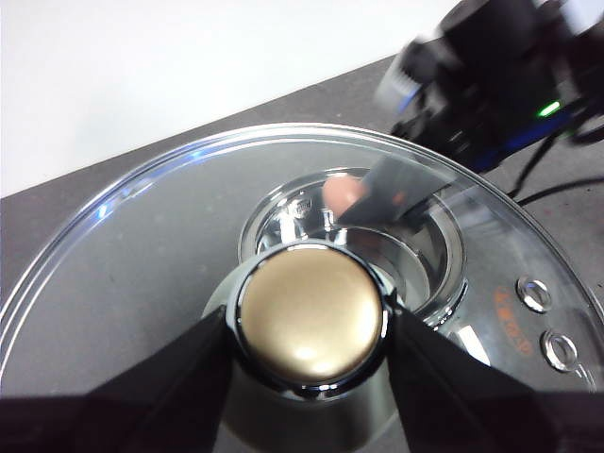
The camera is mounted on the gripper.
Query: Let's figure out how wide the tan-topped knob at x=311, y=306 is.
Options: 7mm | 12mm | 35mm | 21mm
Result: 35mm
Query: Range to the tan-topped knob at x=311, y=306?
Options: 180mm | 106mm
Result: 106mm
